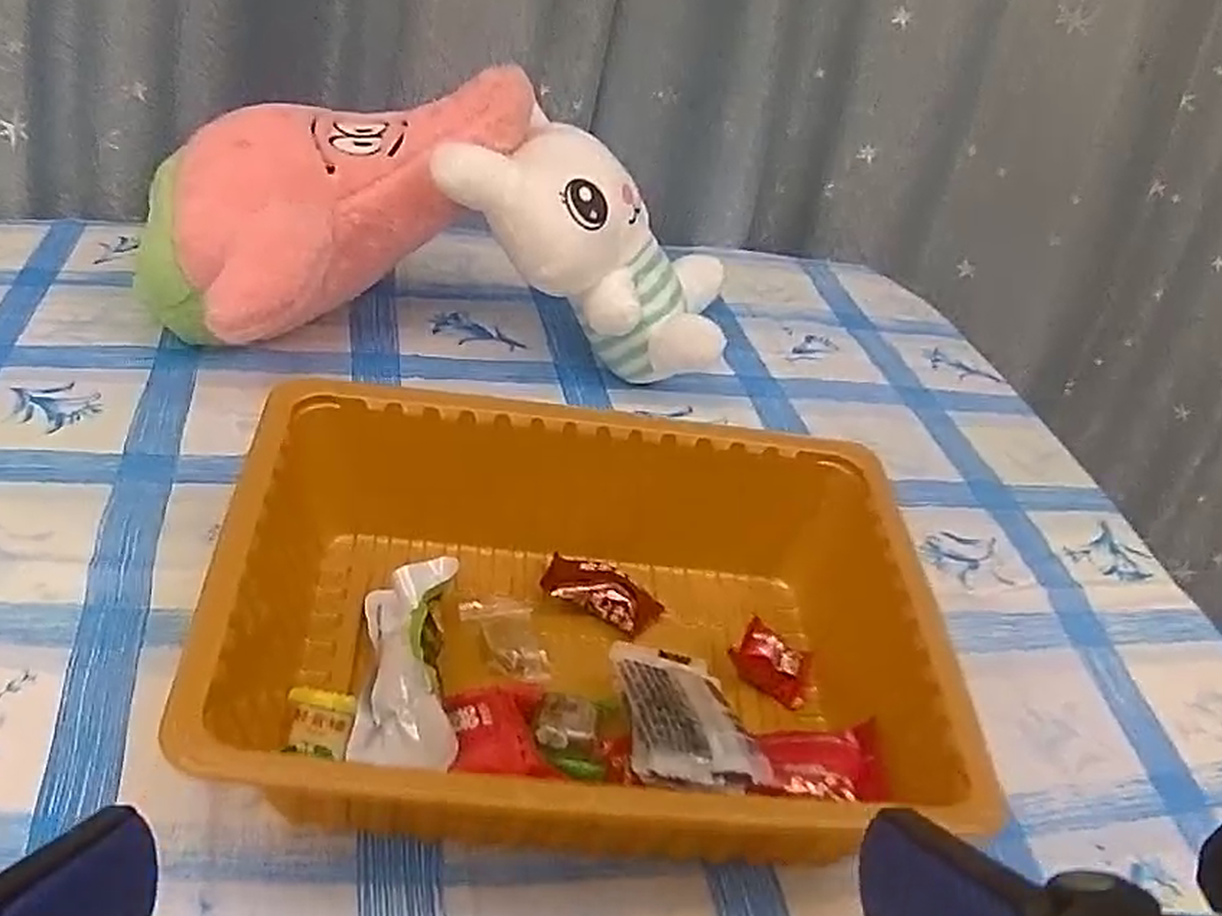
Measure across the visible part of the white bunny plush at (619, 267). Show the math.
Physical span ~ 16.2 cm
Edge pixels: (513, 154), (711, 366)
Span in the image = sqrt((711 - 513)**2 + (366 - 154)**2) = 290 px
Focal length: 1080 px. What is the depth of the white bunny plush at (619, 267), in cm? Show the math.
Distance from the camera = focal length * physical span / span in the image = 1080 * 16.2 / 290 = 60.3 cm
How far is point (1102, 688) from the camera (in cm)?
47.3
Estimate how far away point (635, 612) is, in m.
0.46
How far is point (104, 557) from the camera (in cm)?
45.7
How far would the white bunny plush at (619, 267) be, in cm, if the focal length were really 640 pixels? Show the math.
Distance from the camera = focal length * physical span / span in the image = 640 * 16.2 / 290 = 35.8 cm
